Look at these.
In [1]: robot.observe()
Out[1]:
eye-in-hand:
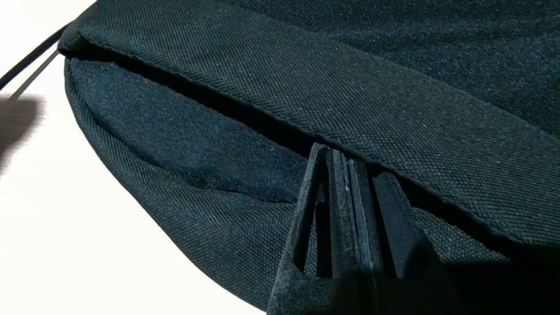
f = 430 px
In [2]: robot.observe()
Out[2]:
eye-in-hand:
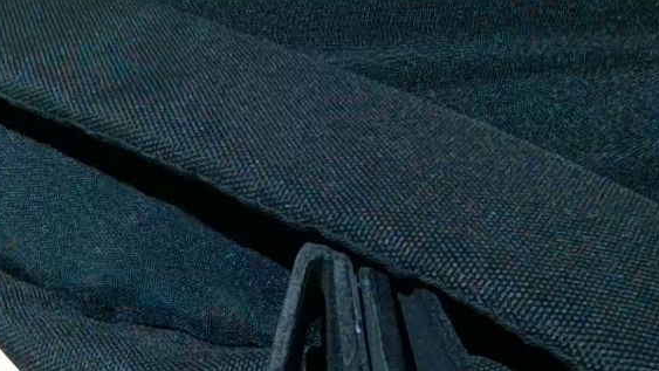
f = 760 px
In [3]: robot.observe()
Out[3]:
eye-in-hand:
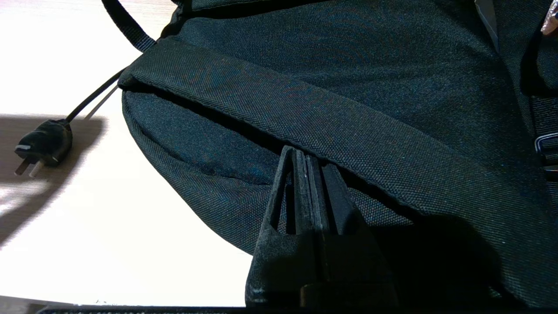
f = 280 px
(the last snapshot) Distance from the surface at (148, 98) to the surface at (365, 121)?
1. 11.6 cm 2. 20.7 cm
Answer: 1
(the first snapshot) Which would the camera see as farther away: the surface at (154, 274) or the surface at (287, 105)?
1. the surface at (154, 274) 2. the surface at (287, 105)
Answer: 1
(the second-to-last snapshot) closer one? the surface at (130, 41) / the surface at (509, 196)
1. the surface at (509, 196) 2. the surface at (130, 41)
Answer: 1
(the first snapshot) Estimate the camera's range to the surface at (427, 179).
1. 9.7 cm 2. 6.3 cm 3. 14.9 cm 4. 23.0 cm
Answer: 1
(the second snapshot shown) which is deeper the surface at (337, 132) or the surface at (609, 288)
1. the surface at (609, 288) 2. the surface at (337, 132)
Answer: 2
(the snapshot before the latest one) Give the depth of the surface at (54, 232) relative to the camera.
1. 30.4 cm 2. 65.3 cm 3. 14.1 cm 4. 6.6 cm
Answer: 3
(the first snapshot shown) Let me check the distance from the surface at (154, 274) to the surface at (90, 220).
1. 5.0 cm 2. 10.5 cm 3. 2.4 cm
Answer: 1
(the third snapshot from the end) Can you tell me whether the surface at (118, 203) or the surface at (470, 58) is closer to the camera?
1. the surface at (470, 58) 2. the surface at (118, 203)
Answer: 1
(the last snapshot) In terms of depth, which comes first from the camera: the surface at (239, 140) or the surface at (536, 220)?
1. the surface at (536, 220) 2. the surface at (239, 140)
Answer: 1
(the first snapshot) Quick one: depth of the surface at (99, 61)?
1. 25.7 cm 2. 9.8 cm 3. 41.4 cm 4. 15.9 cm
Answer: 4
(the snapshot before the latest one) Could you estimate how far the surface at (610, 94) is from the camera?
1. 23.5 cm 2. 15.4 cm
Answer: 2
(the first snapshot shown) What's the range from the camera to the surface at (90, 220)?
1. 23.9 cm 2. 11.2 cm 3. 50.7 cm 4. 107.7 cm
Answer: 1
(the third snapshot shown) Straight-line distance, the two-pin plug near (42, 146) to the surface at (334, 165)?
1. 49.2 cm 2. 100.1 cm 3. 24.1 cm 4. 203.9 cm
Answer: 3
